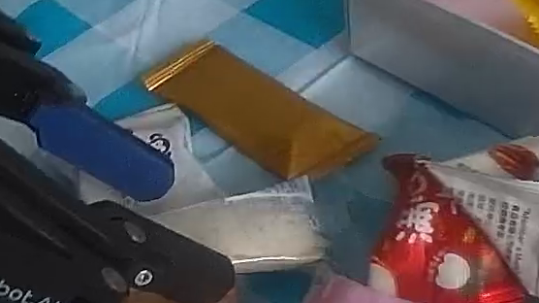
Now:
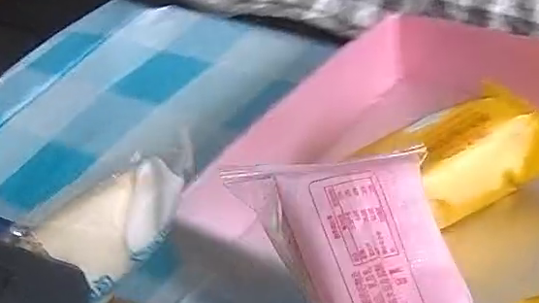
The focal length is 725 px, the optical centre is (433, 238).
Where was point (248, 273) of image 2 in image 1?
[429, 35]
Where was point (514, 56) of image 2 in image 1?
out of view
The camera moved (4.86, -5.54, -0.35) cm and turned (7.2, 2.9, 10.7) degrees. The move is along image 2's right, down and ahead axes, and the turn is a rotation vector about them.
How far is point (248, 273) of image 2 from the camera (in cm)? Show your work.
Same point in image 1: (429, 35)
Lens distortion: too large to triangulate
Estimated depth ≈ 28.5 cm
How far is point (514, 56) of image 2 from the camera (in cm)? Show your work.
Same point in image 1: out of view, so can't triangulate
Estimated depth ≈ 38.7 cm
